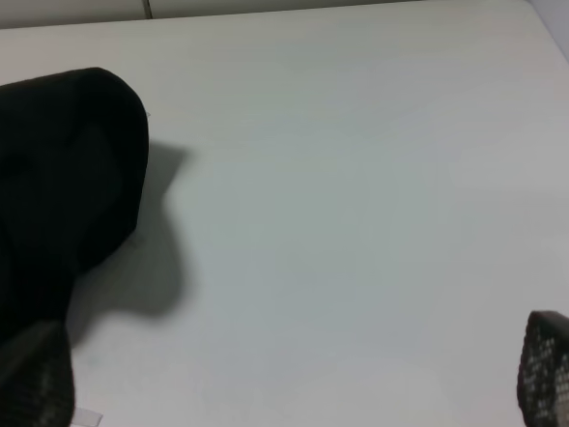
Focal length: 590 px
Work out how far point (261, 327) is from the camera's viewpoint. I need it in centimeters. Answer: ~41.7cm
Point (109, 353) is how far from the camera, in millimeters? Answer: ~408mm
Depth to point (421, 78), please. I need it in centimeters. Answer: ~59.3cm
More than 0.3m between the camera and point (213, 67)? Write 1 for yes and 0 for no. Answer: 1
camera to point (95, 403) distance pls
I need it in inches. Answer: ~15.2in
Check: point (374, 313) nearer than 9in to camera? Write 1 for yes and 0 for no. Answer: 0
